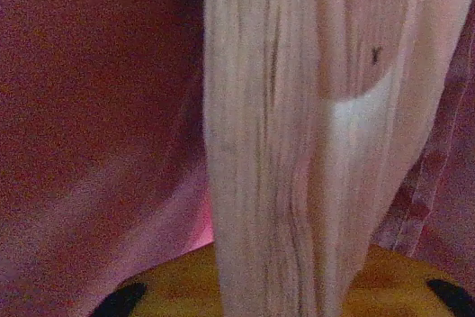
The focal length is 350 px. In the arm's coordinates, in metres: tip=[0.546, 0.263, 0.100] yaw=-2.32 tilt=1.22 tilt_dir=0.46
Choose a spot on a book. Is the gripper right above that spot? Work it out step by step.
Book: at (288, 122)
Spot straight below the gripper: (285, 245)
Error right in the picture ≈ 0.032 m
Error up in the picture ≈ 0.037 m
Picture right, in the arm's axes = (cos(yaw), sin(yaw)) = (cos(-2.32), sin(-2.32)) = (-0.681, -0.732)
Picture up, in the arm's axes = (-sin(yaw), cos(yaw)) = (0.732, -0.681)
Move = error right · picture right + error up · picture up = 0.032 · (-0.681, -0.732) + 0.037 · (0.732, -0.681) = (0.005, -0.049) m
Target = tip + move = (0.546, 0.263) + (0.005, -0.049) = (0.551, 0.214) m
Distance to move = √(0.005² + (-0.049)²) = 0.049 m
Lined up (within 0.02 m)? 0.049 ≥ 0.02, so no
